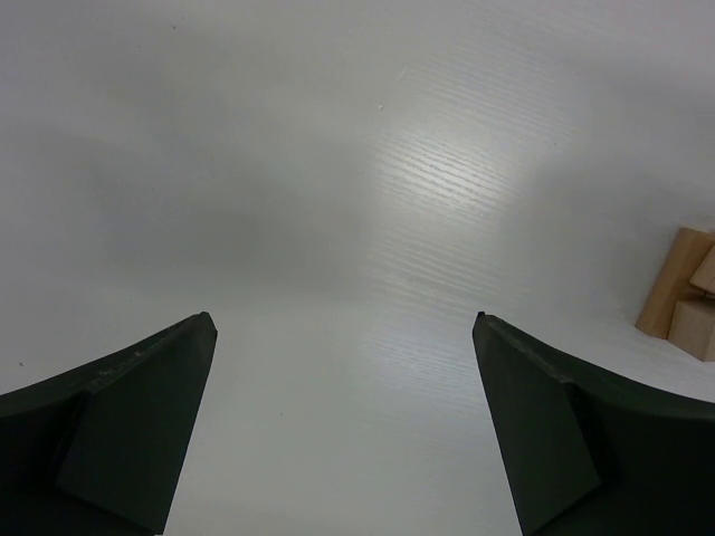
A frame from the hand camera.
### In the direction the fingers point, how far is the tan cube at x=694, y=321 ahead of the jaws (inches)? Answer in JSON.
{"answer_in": 2.6}

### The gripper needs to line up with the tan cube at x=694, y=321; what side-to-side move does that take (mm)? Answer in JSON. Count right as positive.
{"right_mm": 217}

